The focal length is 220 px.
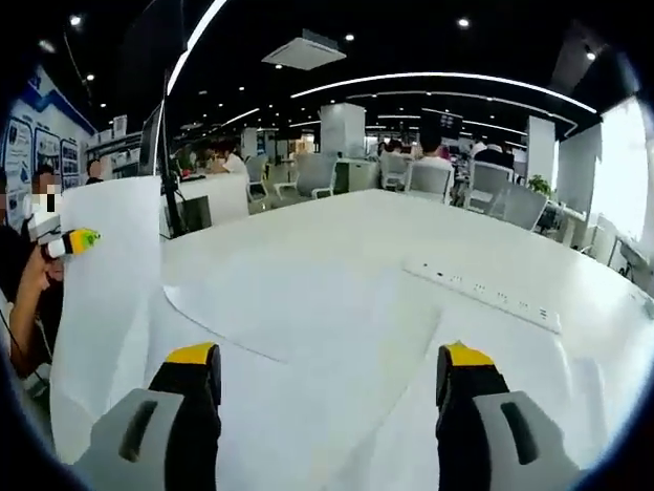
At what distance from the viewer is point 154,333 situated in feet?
0.628

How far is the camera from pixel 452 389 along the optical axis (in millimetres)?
67

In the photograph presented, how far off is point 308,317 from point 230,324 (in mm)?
92

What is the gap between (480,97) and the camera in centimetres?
309.0

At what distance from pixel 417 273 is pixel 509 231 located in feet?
1.657

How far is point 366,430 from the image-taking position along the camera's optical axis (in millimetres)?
119

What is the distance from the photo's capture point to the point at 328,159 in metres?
2.232

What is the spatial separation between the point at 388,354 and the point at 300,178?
95.04 inches

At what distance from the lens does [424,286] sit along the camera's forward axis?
0.961 ft

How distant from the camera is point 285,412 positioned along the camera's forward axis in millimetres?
134

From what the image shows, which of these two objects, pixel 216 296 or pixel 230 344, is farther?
pixel 216 296

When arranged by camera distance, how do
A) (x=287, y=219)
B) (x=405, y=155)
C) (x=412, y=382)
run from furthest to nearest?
(x=405, y=155) → (x=287, y=219) → (x=412, y=382)

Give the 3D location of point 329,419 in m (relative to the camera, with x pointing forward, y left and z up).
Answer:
(0.131, -0.002, -0.132)

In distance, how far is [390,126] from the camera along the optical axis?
5322 millimetres

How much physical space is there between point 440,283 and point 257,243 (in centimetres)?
34.4

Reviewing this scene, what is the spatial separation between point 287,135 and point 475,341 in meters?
5.355

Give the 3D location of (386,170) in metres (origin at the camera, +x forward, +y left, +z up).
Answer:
(3.303, -0.942, 1.200)

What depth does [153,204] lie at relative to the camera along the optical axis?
0.191 m

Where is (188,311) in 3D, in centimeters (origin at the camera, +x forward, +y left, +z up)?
(23.5, 17.9, -8.3)

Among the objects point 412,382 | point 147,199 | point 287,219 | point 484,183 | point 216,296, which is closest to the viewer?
point 412,382

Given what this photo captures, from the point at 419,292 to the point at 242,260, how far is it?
0.288 meters

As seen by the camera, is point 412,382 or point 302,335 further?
point 302,335

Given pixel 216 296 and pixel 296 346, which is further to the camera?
pixel 216 296
